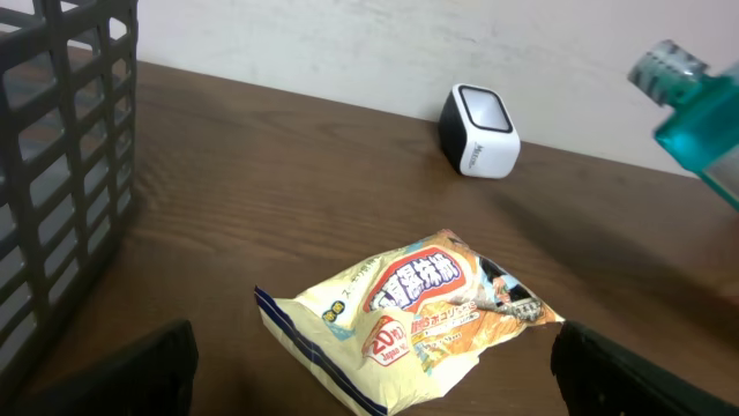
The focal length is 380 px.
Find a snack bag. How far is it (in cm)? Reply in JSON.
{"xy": [365, 354], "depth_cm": 22.7}
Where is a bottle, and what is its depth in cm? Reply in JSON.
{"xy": [696, 134], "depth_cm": 24.4}
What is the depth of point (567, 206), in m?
0.534
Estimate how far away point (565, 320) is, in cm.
35.2
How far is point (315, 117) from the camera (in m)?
0.531
